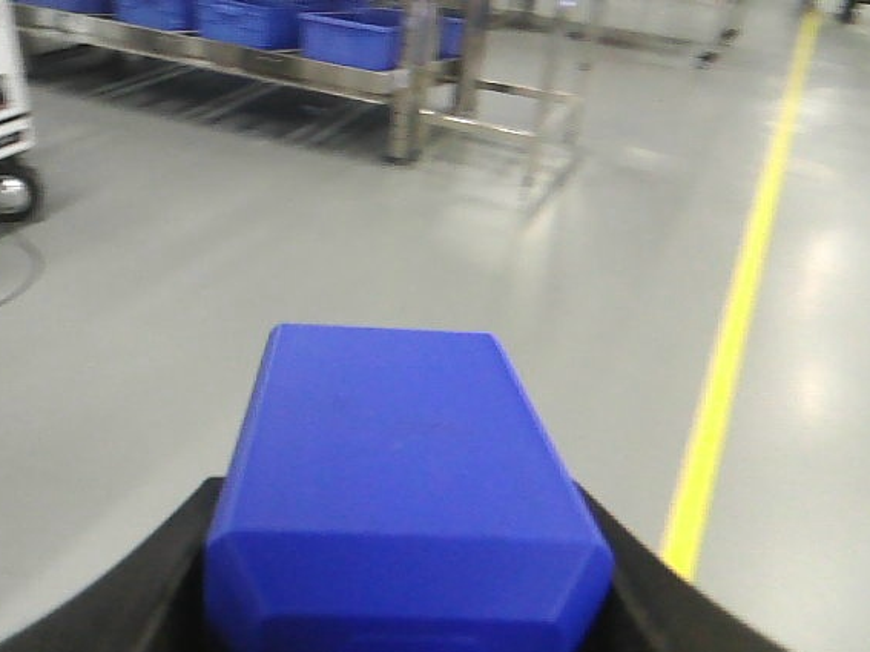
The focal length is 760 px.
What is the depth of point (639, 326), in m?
2.093
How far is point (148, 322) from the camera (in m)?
1.956
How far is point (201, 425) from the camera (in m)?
1.643
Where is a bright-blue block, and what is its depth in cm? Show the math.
Pixel: (410, 556)
Edges: (210, 530), (597, 530)
Span in pixels = 597 − 210 = 387 px
Physical span ≈ 4.7 cm
Distance from the camera = focal length × physical span ÷ span in pixels = 760 × 4.7 ÷ 387 = 9.2 cm
